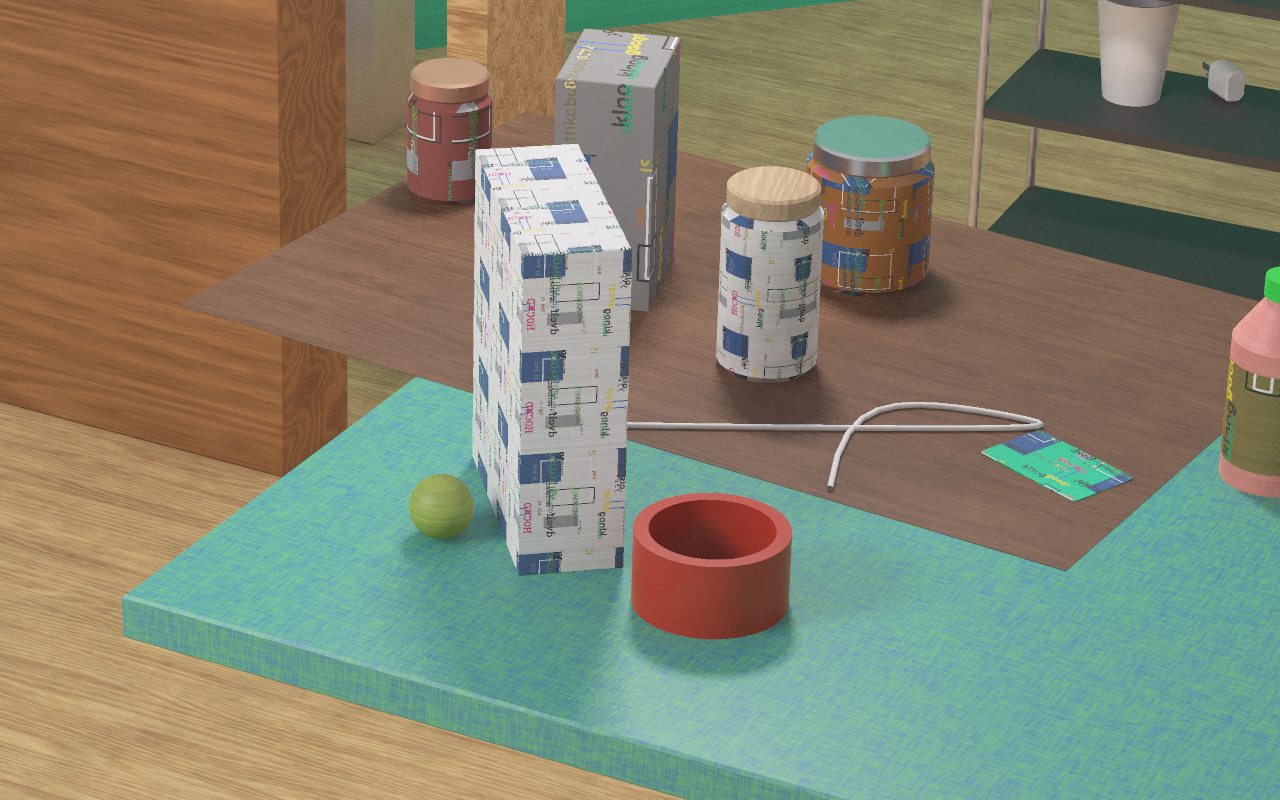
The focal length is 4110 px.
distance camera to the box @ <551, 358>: 2.4 meters
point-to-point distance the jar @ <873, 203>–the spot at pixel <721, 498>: 0.4 meters
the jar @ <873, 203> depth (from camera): 2.8 meters
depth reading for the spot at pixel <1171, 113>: 4.1 meters
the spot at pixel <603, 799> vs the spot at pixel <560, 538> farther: The spot at pixel <603, 799>
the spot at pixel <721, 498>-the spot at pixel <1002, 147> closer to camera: The spot at pixel <721, 498>
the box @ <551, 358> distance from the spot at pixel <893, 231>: 0.5 meters
